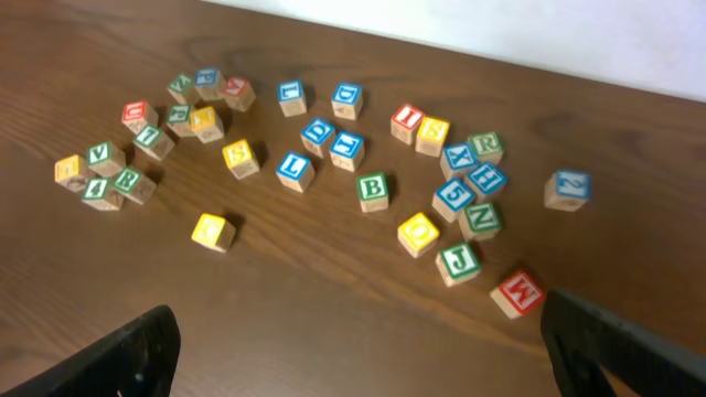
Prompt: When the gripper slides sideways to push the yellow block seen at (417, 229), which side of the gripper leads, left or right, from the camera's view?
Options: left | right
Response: right

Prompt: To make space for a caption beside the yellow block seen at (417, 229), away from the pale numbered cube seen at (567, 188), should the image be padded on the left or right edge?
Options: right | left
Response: left

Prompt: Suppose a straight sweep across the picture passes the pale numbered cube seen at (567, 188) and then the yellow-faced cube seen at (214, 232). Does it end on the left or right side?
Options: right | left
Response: left

